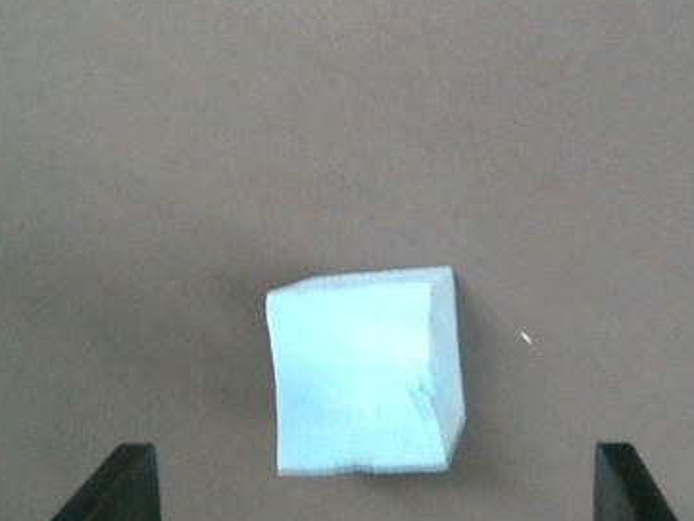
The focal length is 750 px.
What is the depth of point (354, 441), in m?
0.256
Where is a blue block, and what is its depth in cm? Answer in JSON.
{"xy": [364, 343], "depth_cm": 25.6}
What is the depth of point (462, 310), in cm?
30.5
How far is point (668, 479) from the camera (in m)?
0.293
